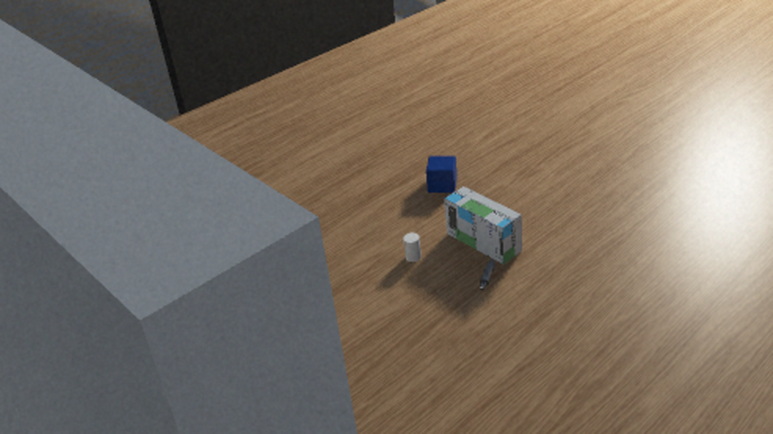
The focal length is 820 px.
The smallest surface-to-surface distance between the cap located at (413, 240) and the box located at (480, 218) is 4.7 centimeters.
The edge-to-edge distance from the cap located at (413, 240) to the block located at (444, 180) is 12.0 centimeters.
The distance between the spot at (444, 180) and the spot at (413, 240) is 13.7 centimeters.
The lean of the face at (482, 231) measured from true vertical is 0 degrees.
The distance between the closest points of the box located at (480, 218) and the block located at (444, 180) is 6.3 centimeters.
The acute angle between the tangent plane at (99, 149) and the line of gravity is 90 degrees.
